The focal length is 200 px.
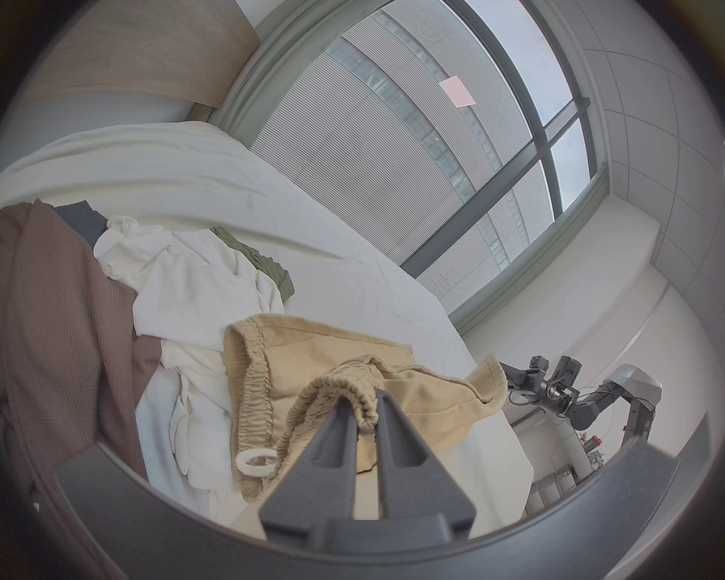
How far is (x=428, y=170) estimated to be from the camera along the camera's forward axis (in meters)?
1.11

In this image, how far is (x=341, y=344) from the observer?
0.981 ft

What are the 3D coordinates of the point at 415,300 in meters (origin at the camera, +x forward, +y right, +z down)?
(0.985, 0.276, 0.050)

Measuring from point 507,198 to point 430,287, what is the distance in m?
0.98

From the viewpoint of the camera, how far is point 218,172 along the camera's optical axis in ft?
1.33

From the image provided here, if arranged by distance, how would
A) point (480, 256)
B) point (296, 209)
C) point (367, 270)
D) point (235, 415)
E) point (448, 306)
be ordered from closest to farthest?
point (235, 415)
point (296, 209)
point (367, 270)
point (480, 256)
point (448, 306)

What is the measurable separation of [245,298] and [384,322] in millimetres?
396

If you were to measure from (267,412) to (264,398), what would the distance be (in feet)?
0.04

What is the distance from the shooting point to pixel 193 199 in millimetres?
276

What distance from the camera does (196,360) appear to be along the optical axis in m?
0.13

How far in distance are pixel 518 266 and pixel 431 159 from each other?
48.50 inches

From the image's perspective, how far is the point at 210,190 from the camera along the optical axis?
13.15 inches

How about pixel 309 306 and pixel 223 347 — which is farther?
pixel 309 306

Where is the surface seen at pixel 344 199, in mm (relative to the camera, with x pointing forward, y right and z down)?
(1125, -107, -555)

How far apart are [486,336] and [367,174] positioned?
185.8cm

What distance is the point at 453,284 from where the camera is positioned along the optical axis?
1.66 m

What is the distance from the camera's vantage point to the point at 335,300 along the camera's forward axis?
430 mm

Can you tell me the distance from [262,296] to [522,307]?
2.25 metres

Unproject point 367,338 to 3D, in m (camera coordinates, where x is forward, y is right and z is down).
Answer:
(0.393, 0.012, 0.098)

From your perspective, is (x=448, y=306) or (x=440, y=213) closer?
(x=440, y=213)

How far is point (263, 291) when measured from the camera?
240 millimetres

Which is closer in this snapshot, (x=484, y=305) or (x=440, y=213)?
(x=440, y=213)

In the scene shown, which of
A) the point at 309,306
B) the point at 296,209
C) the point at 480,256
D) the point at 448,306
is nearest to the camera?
the point at 309,306
